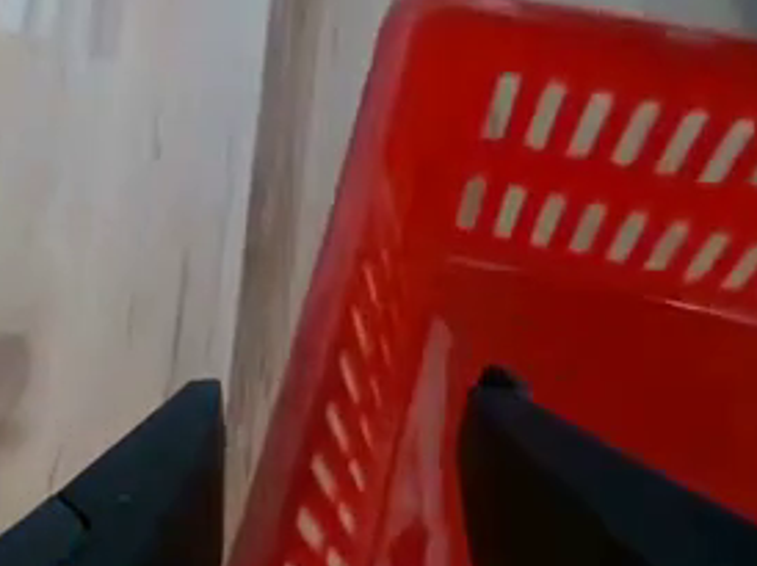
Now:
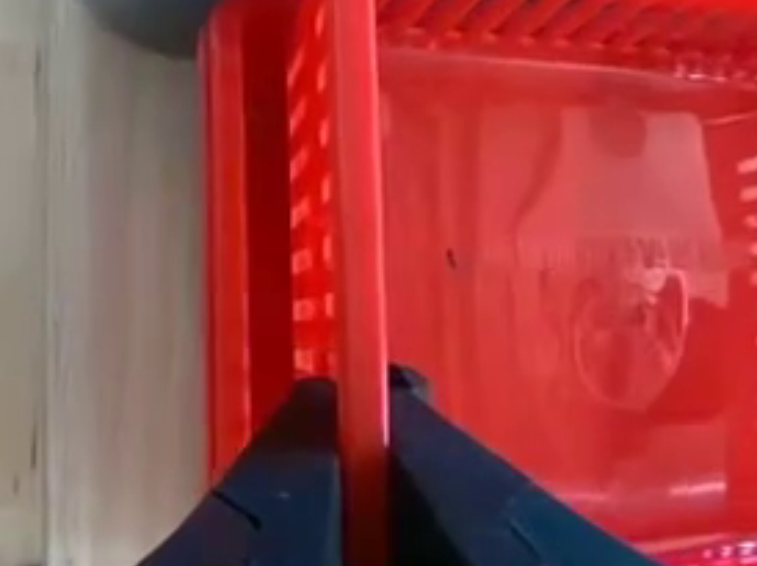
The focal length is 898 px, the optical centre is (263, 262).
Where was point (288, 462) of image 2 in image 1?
on the gripper
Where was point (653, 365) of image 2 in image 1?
out of view
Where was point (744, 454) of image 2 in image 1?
out of view
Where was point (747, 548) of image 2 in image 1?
out of view
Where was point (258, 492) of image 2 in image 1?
on the gripper
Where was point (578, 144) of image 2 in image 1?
out of view
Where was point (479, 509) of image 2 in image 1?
on the gripper
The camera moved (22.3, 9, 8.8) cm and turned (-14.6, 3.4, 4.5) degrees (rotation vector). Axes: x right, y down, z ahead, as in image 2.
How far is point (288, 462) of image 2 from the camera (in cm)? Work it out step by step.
Match in image 1: it moves with the camera, so can't triangulate
Depth ≈ 8.1 cm
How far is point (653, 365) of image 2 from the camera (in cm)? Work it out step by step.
Match in image 1: out of view, so can't triangulate
Depth ≈ 19.7 cm
